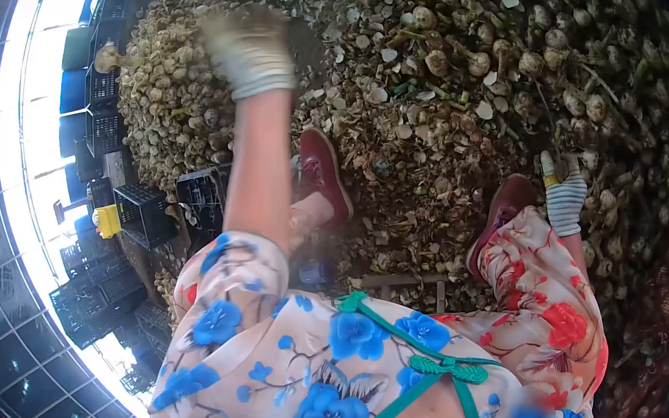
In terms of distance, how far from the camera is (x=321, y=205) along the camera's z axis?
0.549 m

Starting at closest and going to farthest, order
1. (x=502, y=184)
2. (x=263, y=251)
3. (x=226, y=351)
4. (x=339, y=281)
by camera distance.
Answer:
(x=226, y=351) → (x=263, y=251) → (x=502, y=184) → (x=339, y=281)

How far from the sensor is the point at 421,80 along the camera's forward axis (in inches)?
19.71

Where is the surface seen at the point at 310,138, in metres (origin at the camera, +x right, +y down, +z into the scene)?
(-0.054, -0.161, 0.570)

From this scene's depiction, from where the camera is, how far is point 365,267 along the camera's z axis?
2.328ft

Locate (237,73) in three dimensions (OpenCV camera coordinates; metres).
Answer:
(-0.107, -0.151, 0.243)

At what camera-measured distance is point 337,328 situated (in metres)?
0.199

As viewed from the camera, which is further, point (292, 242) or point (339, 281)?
point (339, 281)

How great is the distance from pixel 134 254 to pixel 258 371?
275.0 cm

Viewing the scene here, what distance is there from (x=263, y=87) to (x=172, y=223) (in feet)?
5.133

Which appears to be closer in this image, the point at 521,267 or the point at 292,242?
the point at 521,267

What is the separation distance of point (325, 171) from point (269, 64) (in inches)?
13.43

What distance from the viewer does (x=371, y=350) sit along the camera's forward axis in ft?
0.624

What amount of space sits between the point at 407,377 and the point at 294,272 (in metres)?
0.632

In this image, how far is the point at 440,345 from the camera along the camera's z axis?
19.2 cm

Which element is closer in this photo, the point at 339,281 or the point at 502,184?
the point at 502,184

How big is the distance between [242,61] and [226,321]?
0.837 feet

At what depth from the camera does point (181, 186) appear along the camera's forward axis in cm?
73.7

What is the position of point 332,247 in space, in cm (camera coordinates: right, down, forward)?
(-0.6, 10.7, 71.0)

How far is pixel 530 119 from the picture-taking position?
41.2 cm

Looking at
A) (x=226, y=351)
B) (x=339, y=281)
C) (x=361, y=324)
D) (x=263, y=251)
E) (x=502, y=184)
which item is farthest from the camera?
(x=339, y=281)

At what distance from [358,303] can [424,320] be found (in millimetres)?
68

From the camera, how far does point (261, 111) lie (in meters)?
0.279
